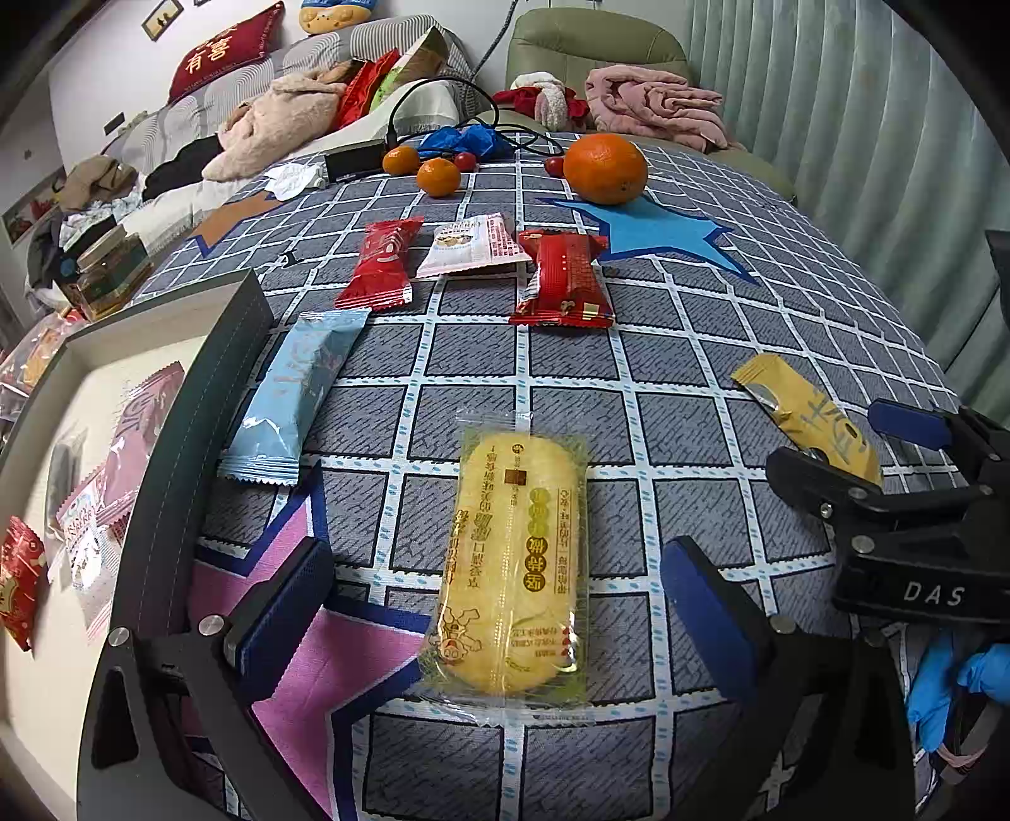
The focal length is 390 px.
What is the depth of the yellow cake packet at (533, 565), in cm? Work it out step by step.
True span ≈ 3.8 cm
Endpoints: (445, 561), (586, 568)
Span in the image = sqrt((586 - 445)^2 + (568 - 561)^2) = 141 px
Distance from the camera = focal length * true span / span in the image = 390 * 3.8 / 141 = 10.5 cm
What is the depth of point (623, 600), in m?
0.103
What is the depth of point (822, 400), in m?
0.132
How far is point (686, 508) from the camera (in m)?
0.119
